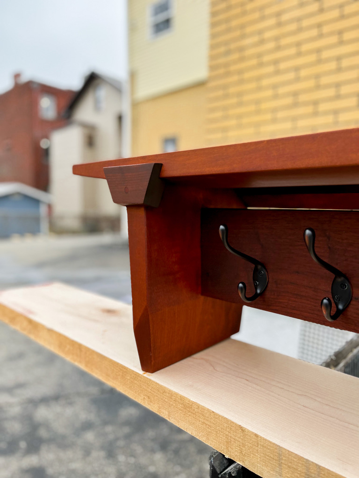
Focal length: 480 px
The span of the black metal double hook at pixel (336, 284) from edge to edge is 1.4 inches.
Lengthwise, the black metal double hook at pixel (336, 284) comes in at around 3.2 inches.
The distance between the camera and the black metal double hook at pixel (336, 284) comes out to 17.1 inches.
